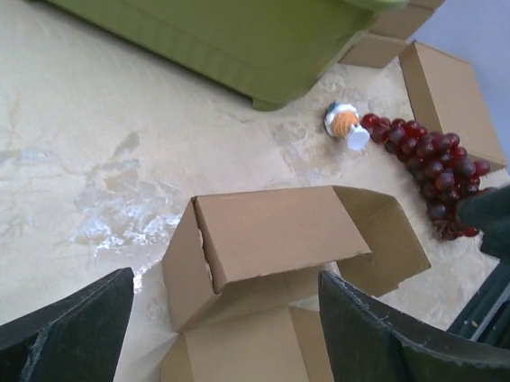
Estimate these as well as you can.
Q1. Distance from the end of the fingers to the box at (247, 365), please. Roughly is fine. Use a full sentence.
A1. From the fingertips, the distance to the box at (247, 365) comes to 17 centimetres.

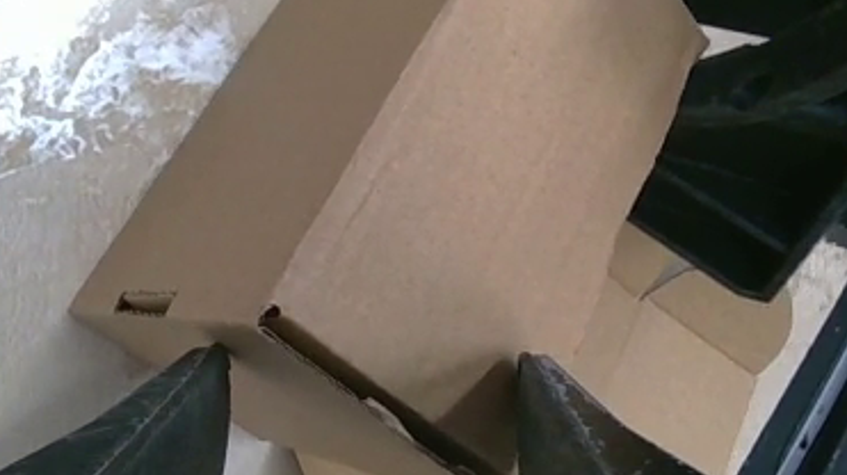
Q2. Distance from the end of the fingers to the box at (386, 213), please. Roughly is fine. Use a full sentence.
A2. From the fingertips, the distance to the box at (386, 213) comes to 3 centimetres.

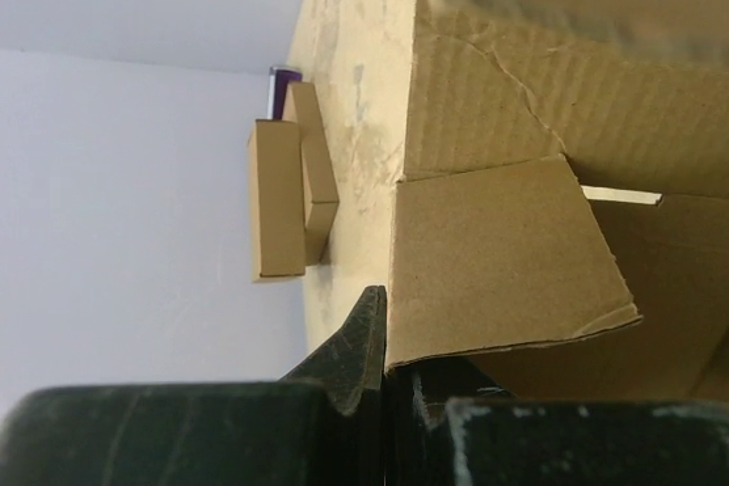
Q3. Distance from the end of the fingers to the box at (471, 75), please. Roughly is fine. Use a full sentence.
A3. From the fingertips, the distance to the box at (471, 75) comes to 7 centimetres.

